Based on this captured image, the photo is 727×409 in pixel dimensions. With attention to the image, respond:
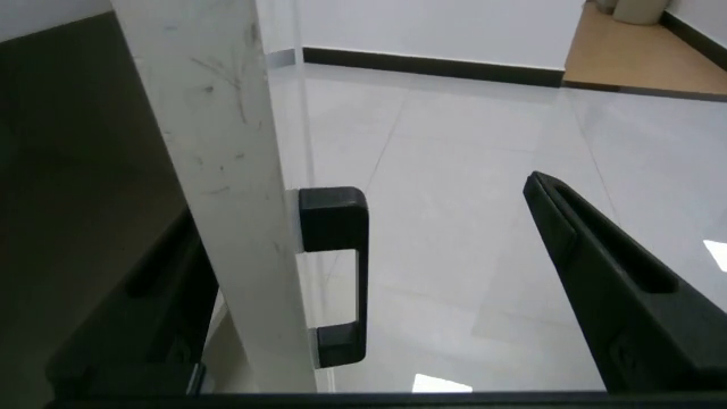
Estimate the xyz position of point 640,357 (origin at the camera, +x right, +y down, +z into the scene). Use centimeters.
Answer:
(5.8, 3.1, 7.6)

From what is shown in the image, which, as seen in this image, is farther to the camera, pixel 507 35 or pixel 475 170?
pixel 507 35

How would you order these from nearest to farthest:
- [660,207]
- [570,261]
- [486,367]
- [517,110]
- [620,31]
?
[570,261]
[486,367]
[660,207]
[517,110]
[620,31]

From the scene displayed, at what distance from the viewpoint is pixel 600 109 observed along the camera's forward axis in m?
1.399

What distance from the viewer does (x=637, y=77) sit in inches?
62.74

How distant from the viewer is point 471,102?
1392 mm

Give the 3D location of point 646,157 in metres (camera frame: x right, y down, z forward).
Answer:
(0.903, -0.161, 1.170)

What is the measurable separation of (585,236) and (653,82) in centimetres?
197.0

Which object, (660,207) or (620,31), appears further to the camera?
(620,31)

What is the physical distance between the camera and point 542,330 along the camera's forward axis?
27.75 inches

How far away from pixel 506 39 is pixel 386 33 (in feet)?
1.594

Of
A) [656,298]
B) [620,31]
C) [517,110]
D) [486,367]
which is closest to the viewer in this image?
[656,298]

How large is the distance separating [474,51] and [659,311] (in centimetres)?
167.0

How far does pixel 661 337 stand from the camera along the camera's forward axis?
2.82 inches

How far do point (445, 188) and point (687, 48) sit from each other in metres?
1.839

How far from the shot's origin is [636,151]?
1196mm

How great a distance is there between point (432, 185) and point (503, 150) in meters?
0.310

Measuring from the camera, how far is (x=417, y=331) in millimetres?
689

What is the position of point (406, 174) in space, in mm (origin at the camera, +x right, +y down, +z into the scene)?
(125, -95, 1048)

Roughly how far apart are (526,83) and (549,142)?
17.77 inches

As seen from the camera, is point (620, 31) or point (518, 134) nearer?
point (518, 134)

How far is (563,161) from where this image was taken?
3.732 ft

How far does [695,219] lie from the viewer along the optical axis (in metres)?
0.968
